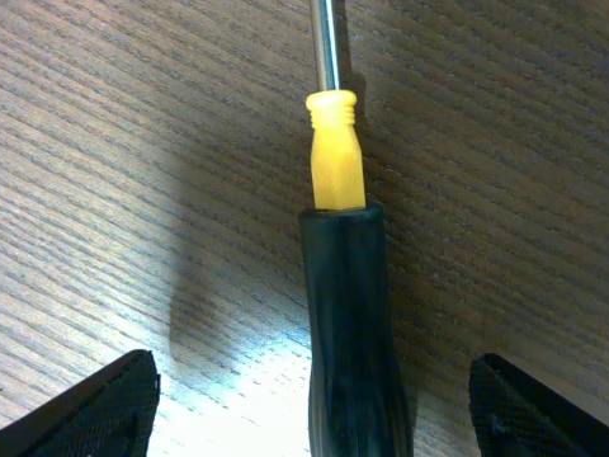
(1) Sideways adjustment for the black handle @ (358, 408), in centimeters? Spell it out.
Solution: Right one centimetre
